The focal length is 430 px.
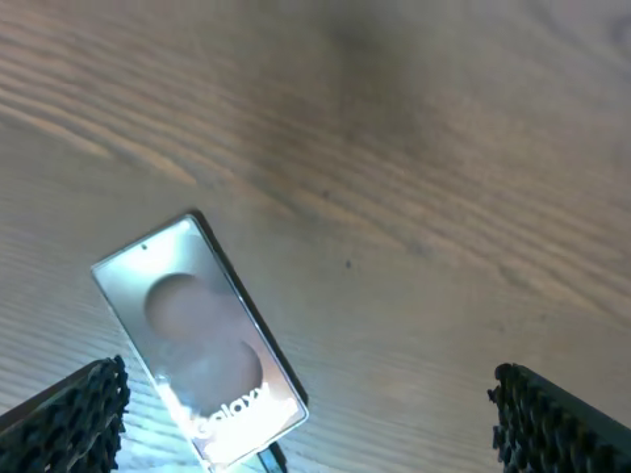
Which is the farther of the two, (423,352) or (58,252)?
(423,352)

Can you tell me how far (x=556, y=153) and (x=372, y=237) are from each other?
0.179m

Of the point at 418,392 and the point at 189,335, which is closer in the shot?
the point at 189,335

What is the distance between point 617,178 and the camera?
0.365 meters

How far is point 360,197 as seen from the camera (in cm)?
32.5

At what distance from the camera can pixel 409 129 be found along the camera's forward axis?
0.335m

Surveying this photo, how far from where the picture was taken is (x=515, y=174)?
34.8 centimetres

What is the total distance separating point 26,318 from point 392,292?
25.2 centimetres

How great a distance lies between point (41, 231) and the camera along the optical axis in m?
0.286

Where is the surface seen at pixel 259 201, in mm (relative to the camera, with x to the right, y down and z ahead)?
(-40, -25, 312)

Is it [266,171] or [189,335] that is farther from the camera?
[266,171]

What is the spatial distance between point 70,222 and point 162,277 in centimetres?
7.3

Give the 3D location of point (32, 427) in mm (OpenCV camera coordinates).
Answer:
(-45, 30, 67)

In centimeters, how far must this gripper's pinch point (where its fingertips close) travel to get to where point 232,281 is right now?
20.9

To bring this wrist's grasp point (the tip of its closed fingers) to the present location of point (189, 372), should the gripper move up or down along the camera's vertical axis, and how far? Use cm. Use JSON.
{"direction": "down", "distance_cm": 5.9}

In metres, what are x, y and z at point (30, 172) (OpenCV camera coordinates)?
(-0.191, -0.043, 0.287)

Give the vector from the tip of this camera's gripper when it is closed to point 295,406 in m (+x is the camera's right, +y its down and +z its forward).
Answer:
(-0.015, 0.087, 0.207)

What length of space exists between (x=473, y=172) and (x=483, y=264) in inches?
2.92

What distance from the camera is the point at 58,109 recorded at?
293 mm

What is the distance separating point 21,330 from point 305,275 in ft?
0.627

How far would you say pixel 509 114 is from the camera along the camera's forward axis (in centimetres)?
35.1

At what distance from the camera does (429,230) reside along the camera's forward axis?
0.332 meters

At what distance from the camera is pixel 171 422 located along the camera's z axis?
11.45 inches

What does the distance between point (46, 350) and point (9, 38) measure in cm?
21.2

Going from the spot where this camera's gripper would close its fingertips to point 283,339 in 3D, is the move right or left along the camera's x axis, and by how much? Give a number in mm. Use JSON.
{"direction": "left", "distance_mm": 23}
